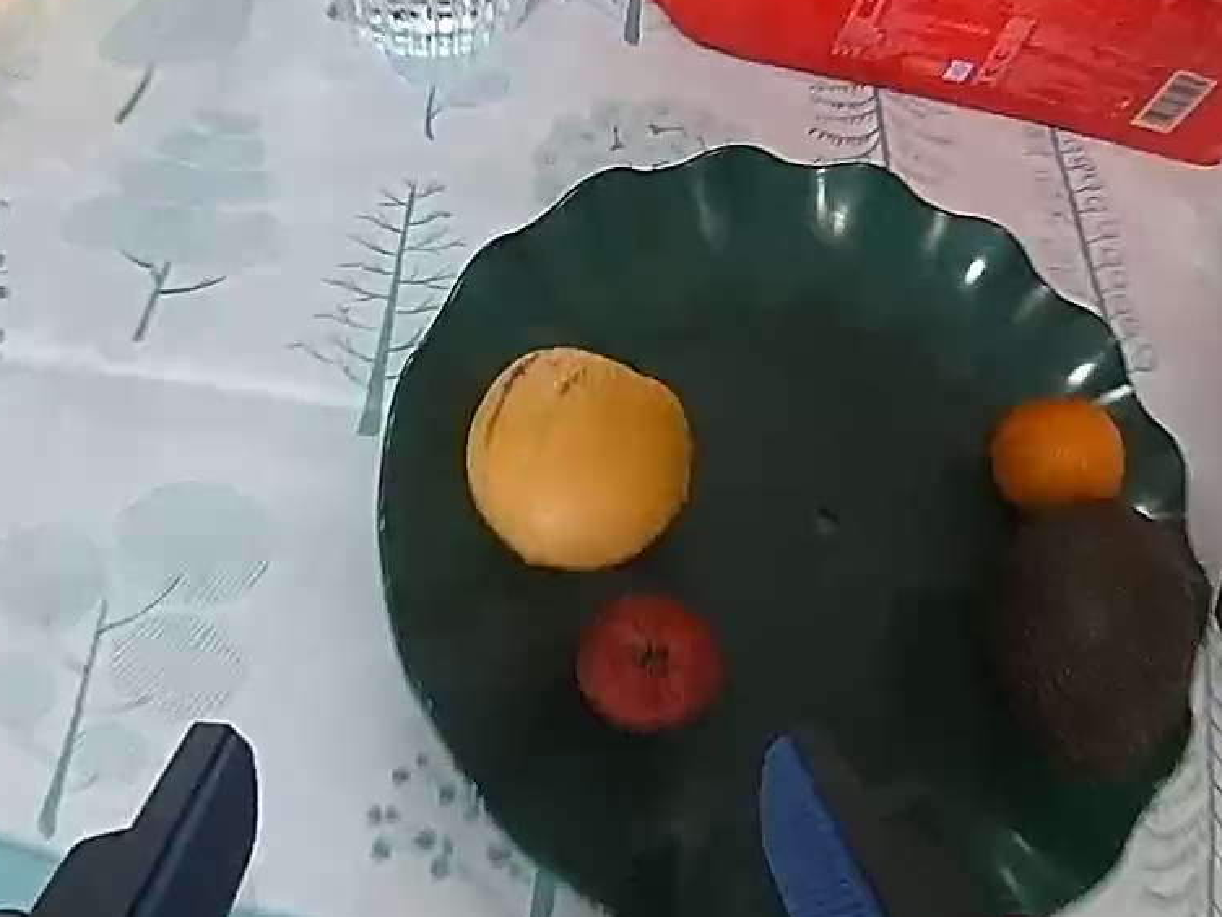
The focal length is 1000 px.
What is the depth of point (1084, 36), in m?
0.30
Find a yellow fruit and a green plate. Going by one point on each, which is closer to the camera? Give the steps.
Yellow fruit: pixel (579, 451), depth ≈ 22.7 cm
Green plate: pixel (840, 334), depth ≈ 29.6 cm
Depths: 22.7 < 29.6
Closer to the camera: yellow fruit
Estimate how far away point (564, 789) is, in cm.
22.6
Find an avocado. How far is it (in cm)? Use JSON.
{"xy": [1102, 591], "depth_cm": 21.0}
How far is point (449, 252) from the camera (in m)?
0.31
